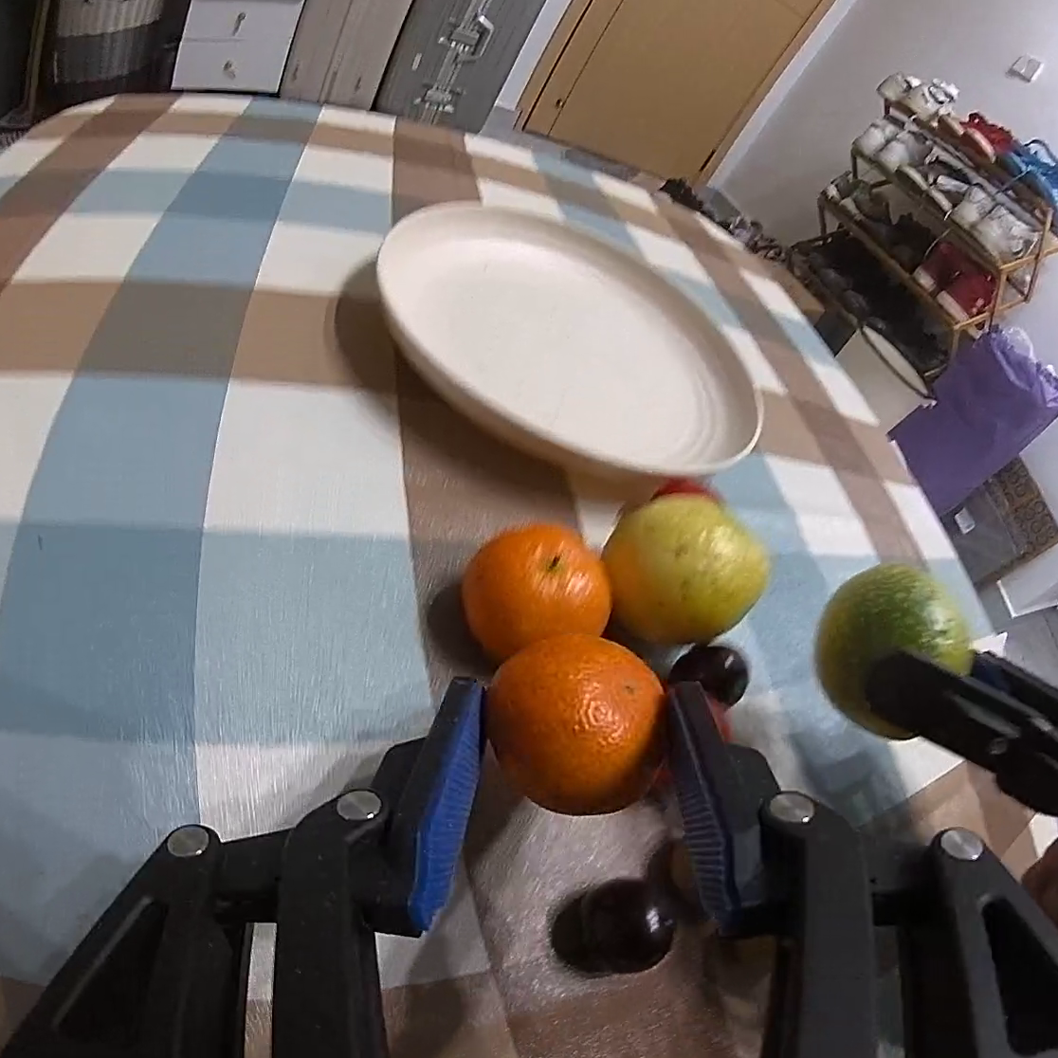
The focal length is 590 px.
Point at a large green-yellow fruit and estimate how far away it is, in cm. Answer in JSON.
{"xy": [684, 564], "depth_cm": 18.7}
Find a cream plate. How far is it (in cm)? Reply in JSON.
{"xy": [552, 337], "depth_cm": 30.6}
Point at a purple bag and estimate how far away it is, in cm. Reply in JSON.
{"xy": [994, 397], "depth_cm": 120.9}
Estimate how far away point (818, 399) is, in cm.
44.6
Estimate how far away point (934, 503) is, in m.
1.458
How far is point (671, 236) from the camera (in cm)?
52.5
